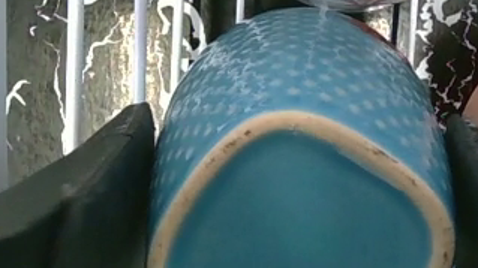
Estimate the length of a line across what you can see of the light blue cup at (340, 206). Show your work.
True size ≈ 5.2 cm
Edge pixels: (154, 191), (452, 216)
Apparent size = √((452 - 154)² + (216 - 191)²) = 299 px
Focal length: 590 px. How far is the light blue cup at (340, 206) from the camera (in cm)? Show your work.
Depth = focal length × true size / apparent size = 590 × 5.2 / 299 = 10.3 cm
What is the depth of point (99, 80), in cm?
22.0
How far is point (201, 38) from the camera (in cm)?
22.0
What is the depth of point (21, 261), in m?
0.064
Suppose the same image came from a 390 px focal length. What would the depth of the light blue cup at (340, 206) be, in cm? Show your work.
Depth = focal length × true size / apparent size = 390 × 5.2 / 299 = 6.8 cm
